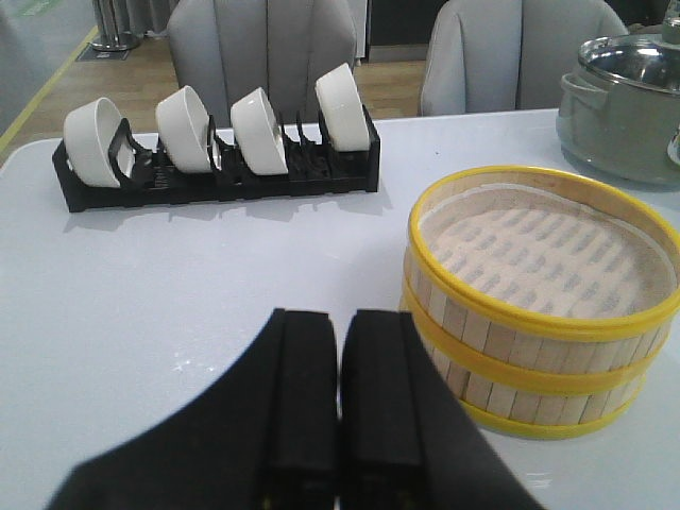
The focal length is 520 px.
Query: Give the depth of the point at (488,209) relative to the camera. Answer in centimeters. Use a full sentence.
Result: The camera sees the point at (488,209) at a depth of 50.4cm.
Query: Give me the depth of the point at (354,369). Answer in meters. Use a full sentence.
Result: Along the camera's viewing axis, the point at (354,369) is 0.093m out.
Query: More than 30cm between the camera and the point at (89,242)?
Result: yes
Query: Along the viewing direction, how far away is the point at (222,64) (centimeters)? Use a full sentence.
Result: The range from the camera to the point at (222,64) is 141.6cm.
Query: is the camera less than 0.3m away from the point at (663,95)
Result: no
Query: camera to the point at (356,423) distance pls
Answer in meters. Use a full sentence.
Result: Relative to the camera, the point at (356,423) sits at a depth of 0.080m.
